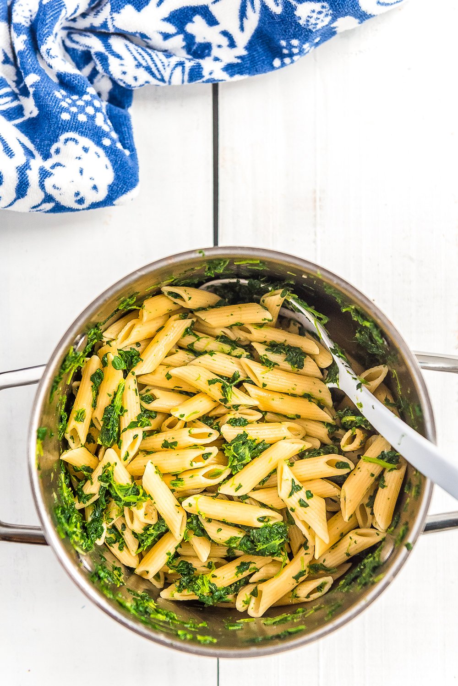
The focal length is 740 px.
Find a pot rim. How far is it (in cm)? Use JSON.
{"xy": [56, 537], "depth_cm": 36.7}
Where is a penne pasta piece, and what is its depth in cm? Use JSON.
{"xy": [230, 511], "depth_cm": 39.5}
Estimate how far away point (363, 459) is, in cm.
39.9
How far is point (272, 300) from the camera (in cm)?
40.0
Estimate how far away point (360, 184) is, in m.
0.452
